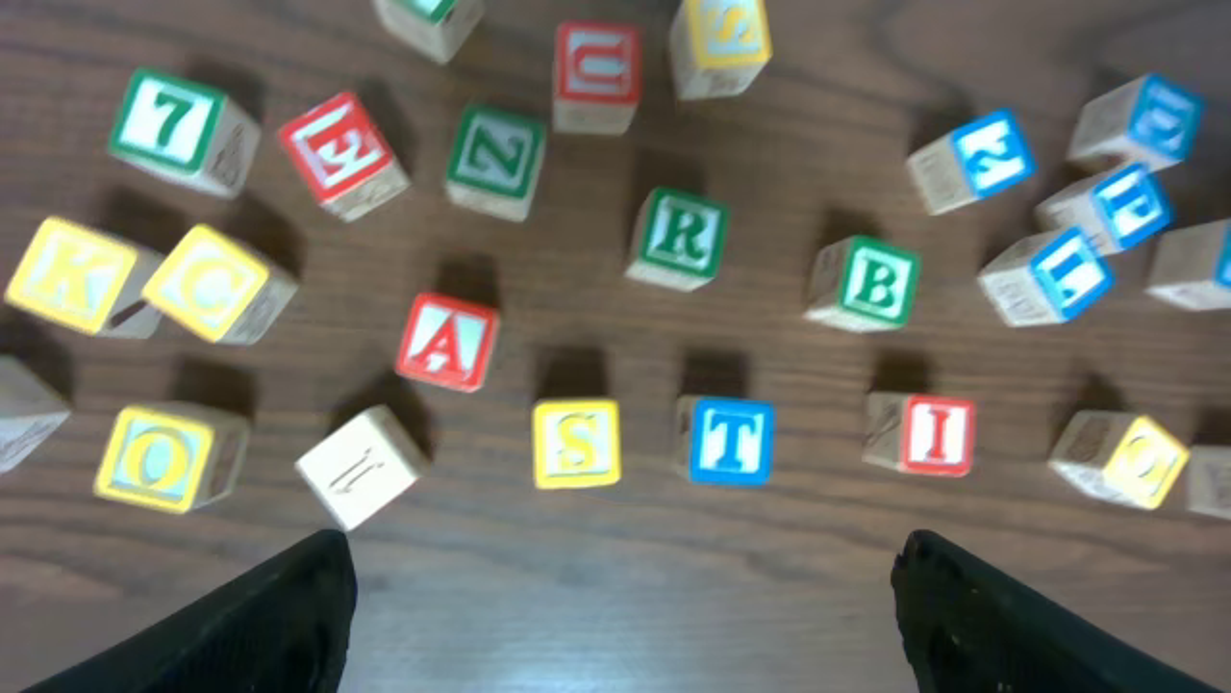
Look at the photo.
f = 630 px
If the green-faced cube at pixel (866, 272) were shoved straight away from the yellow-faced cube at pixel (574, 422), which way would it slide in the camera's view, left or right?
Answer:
right
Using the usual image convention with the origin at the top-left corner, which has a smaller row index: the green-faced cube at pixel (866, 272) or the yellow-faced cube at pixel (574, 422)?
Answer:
the green-faced cube
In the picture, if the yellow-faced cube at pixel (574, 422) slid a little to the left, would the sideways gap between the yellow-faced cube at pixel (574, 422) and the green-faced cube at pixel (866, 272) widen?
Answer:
yes
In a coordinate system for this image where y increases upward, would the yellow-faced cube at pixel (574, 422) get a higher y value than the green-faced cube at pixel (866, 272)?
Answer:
no
